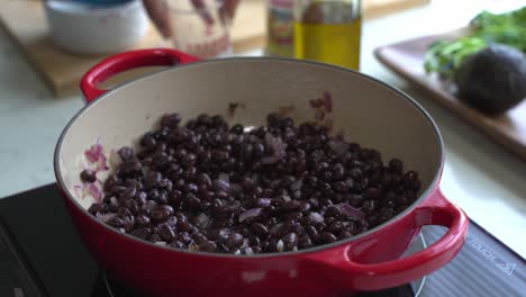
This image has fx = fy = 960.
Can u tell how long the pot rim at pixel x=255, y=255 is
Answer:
roughly 25.0 centimetres
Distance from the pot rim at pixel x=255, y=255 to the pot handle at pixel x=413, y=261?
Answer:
roughly 9.5 centimetres
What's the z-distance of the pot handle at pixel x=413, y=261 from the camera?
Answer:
roughly 57.8 centimetres
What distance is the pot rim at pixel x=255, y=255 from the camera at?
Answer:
roughly 57.8 centimetres
